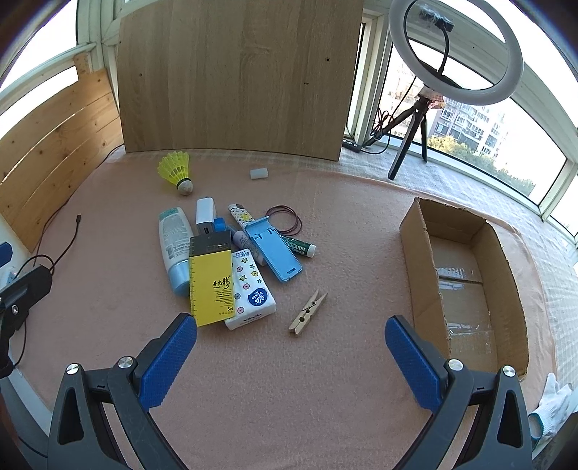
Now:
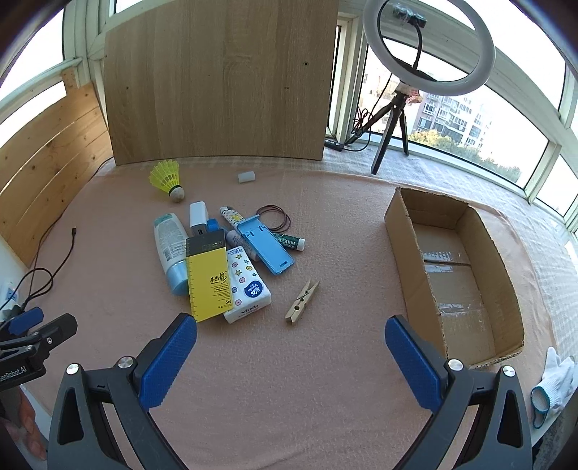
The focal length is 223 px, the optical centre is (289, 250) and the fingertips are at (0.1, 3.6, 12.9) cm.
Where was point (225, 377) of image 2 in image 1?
[222, 385]
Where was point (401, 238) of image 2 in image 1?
[415, 251]
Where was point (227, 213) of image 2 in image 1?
[235, 211]
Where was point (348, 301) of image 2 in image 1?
[356, 314]
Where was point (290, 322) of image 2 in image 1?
[293, 333]
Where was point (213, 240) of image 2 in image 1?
[218, 241]
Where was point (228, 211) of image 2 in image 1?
[237, 209]
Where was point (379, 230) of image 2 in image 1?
[393, 241]
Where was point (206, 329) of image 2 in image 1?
[206, 334]
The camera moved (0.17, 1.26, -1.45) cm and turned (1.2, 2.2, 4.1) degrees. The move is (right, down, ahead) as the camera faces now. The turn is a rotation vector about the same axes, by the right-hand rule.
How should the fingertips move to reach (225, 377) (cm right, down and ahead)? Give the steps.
Match in image 1: (222, 385)
Lens distortion: too large to triangulate
Depth ≈ 19.3 cm
Right of the camera ≈ -6.5 cm
Down from the camera ≈ 12.8 cm
From the fingertips = (right, down, depth) − fingertips = (-6.5, 12.8, 19.3) − (0.1, 3.6, 12.9) = (-6.6, 9.2, 6.4) cm
Between the fingers? no
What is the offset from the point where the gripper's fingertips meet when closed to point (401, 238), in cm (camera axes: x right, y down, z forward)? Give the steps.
Match in image 1: (415, 251)
Lens distortion: too large to triangulate
Depth ≈ 27.3 cm
Right of the camera ≈ 14.9 cm
Down from the camera ≈ -1.7 cm
From the fingertips = (right, down, depth) − fingertips = (14.9, -1.7, 27.3) − (0.1, 3.6, 12.9) = (14.8, -5.3, 14.4) cm
Between the fingers? no
